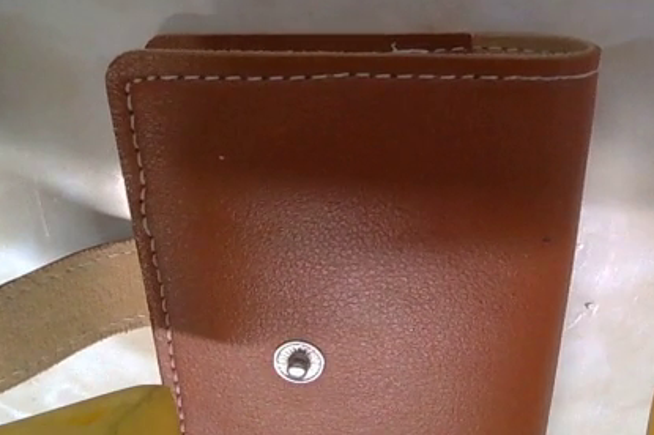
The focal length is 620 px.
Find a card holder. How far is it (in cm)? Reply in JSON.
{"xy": [363, 284], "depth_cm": 10.1}
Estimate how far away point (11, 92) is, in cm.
11.6
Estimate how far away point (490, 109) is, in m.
0.09
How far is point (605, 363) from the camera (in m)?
0.14
